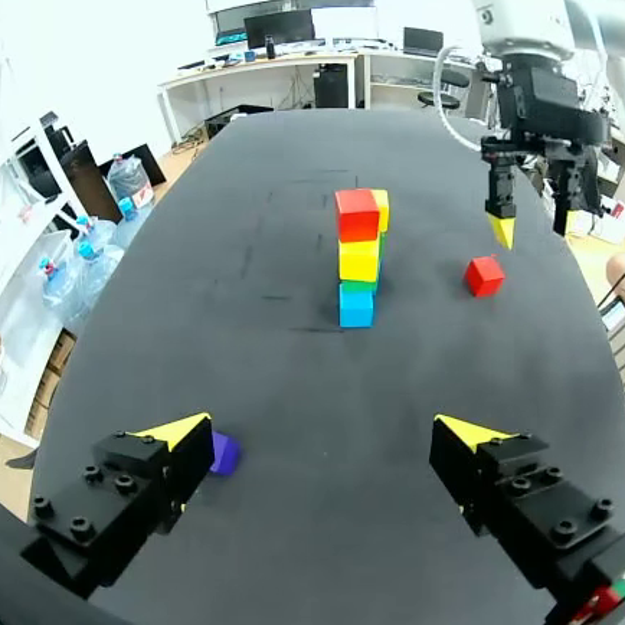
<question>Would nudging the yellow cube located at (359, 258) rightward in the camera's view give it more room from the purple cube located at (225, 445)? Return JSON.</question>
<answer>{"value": "yes"}</answer>
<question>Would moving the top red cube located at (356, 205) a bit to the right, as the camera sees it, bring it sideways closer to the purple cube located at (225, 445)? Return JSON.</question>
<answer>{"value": "no"}</answer>
